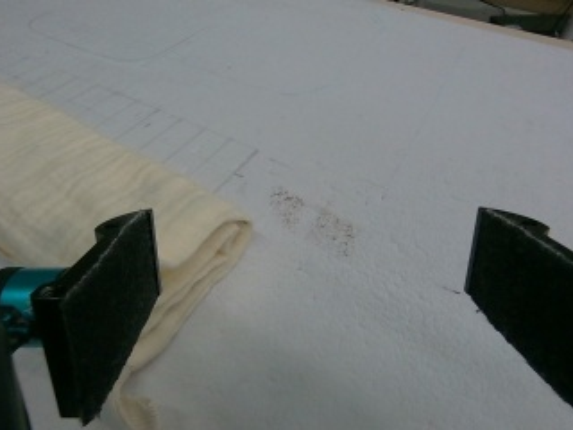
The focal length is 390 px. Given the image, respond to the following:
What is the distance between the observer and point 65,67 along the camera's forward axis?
286mm

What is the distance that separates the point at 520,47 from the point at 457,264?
0.257 m

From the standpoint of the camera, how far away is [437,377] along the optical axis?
145 millimetres

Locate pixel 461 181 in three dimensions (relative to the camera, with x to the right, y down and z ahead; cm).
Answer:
(9.6, -1.8, 21.8)

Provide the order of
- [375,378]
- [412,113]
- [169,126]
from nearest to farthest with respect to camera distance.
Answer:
[375,378] < [169,126] < [412,113]

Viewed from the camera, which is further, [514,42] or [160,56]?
[514,42]

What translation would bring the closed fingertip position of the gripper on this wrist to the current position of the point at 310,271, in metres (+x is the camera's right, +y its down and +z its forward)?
(0.006, 0.019, 0.061)

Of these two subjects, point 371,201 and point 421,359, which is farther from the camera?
point 371,201

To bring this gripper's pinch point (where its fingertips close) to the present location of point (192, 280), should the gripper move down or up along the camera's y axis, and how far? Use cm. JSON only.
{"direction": "down", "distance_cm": 2.0}

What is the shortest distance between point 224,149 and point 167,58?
0.124m

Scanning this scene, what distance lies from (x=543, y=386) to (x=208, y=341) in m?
0.125

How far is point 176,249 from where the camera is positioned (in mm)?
149

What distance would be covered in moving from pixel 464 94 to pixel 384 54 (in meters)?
0.074

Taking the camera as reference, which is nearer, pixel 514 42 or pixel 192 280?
pixel 192 280

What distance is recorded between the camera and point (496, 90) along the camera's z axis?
11.26 inches

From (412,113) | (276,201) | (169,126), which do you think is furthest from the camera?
(412,113)

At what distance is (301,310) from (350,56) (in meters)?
0.230

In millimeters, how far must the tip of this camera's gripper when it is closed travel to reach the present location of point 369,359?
66

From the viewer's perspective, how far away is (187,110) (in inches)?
9.98

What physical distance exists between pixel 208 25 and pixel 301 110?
152mm

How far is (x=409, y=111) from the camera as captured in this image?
26.2 cm

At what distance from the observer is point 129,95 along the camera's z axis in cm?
26.3

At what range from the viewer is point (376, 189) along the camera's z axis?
0.692 feet

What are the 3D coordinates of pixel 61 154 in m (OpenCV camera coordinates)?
(-0.109, -0.029, 0.183)

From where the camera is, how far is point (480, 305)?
0.318 feet

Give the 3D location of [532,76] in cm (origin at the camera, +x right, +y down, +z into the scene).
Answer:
(18.8, -10.6, 30.3)

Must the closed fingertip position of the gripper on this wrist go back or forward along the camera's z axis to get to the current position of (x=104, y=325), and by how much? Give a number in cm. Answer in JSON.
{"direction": "back", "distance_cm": 4.0}
